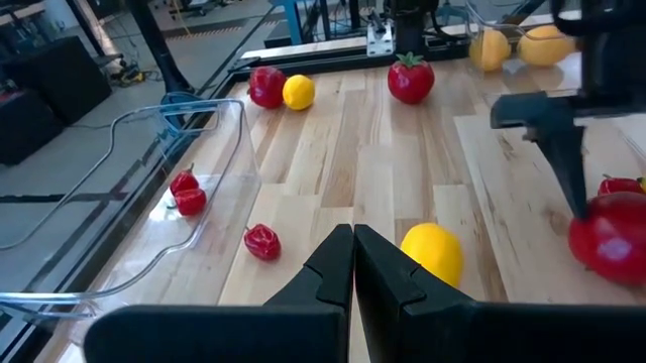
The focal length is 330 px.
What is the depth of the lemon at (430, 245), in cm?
24.4
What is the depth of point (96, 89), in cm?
306.1
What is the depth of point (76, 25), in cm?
338.8
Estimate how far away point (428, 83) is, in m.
0.480
